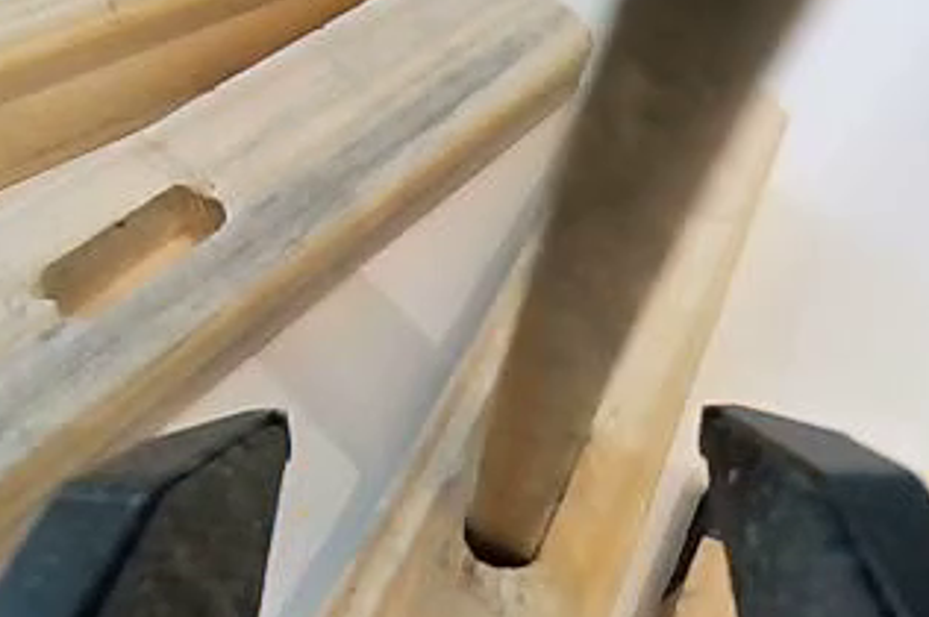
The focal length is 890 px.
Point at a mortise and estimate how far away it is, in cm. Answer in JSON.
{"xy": [163, 227], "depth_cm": 14.2}
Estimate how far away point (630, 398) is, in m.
0.15
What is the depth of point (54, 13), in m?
0.14
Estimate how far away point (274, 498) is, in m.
0.10
